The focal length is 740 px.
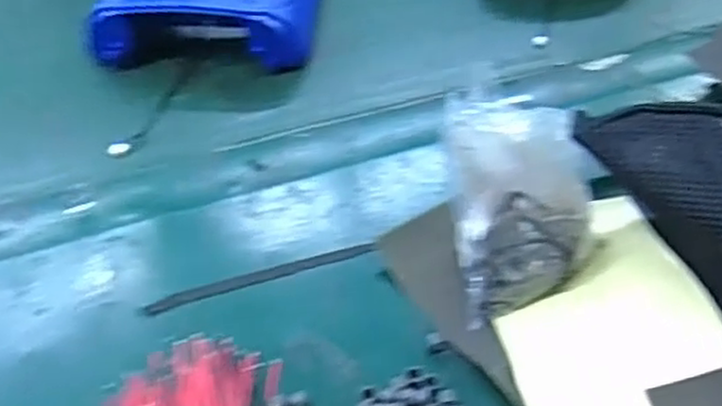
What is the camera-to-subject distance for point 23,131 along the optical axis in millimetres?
599

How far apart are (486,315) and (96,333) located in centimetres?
22.2

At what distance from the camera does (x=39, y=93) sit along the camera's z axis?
63.1 cm

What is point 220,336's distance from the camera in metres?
0.45

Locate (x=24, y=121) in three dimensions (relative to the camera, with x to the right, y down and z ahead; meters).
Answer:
(-0.253, -0.064, 0.609)

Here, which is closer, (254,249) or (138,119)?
(254,249)

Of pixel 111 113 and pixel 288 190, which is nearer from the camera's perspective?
pixel 288 190

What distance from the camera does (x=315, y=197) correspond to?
0.51 meters

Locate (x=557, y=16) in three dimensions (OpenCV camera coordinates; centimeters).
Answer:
(18.1, -17.2, 65.6)

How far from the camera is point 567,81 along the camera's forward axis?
0.57m

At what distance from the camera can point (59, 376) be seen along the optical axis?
0.43 meters

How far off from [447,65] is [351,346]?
279 millimetres

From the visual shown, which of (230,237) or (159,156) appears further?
(159,156)

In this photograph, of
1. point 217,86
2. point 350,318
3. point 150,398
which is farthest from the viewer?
point 217,86

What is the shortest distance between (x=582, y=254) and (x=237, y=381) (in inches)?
8.05

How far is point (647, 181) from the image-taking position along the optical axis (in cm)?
45.3

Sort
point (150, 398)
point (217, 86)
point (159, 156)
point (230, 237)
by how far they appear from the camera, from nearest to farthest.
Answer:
point (150, 398)
point (230, 237)
point (159, 156)
point (217, 86)

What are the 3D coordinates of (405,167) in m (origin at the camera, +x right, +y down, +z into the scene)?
(0.032, -0.025, 0.514)

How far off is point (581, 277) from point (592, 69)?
22.1 centimetres

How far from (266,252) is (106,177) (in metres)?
0.14

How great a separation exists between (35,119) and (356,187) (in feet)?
0.88

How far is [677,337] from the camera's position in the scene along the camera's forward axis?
39.8 centimetres

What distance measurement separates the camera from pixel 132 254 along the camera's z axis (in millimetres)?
493
